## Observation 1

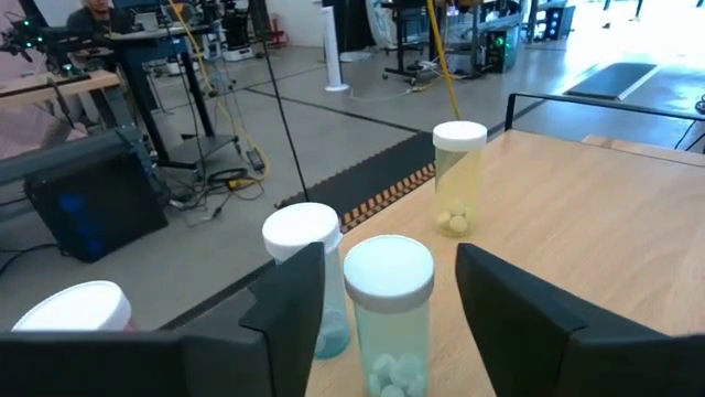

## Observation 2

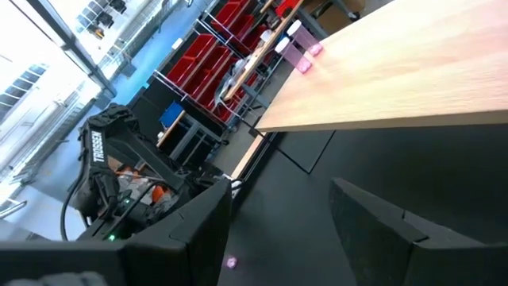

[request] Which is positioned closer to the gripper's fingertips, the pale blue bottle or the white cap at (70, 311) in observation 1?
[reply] pale blue bottle
